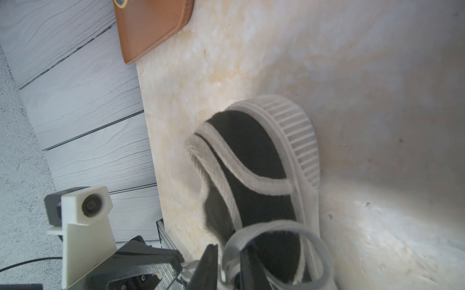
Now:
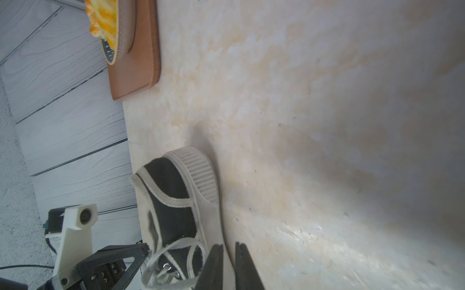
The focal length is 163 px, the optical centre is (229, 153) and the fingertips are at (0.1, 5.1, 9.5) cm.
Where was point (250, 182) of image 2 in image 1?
[380, 160]
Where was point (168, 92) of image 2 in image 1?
[206, 33]
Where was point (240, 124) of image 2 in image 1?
[372, 54]
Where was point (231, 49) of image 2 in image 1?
out of view
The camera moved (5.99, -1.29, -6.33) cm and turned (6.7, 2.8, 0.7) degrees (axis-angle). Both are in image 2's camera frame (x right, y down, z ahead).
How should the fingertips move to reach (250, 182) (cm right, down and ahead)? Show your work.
Match in image 1: (380, 160)
Lens distortion: small
With the camera's turn undone = (380, 160) rotated by (-6.7, -2.8, -0.7) degrees = (368, 177)
Parallax in x = 368 - 250 = 118 px
Pixels from centre = 368 - 229 = 139 px
Depth = (focal length × move right - pixels from centre × move ahead) / parallax = (163 × 5.99 - 139 × (-6.33)) / 118 = (976.37 - (-879.87)) / 118 = 1856.24 / 118 = 15.7 cm
Right of the camera ≈ 2.0 cm
Down from the camera ≈ 2.6 cm
Offset = (right, down, depth) - fingertips = (2.0, 2.6, 15.7) - (0.1, 5.1, 9.5) = (1.9, -2.5, 6.2) cm
Is that point where the fingertips would close? no
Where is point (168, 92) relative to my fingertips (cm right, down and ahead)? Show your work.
Match in image 1: (206, 33)
Lens distortion: small
With the camera's turn undone = (206, 33) rotated by (-6.7, -2.8, -0.7) degrees = (199, 60)
Parallax in y = 60 - 92 = -32 px
Pixels from centre = 60 - 153 = -93 px
Depth = (focal length × move down - pixels from centre × move ahead) / parallax = (163 × (-1.29) - (-93) × (-6.33)) / (-32) = (-210.27 - 588.69) / (-32) = -798.96 / (-32) = 25.0 cm
Right of the camera ≈ -9.4 cm
Down from the camera ≈ -8.7 cm
Offset = (right, down, depth) - fingertips = (-9.4, -8.7, 25.0) - (0.1, 5.1, 9.5) = (-9.5, -13.8, 15.5) cm
Is that point where the fingertips would close? no
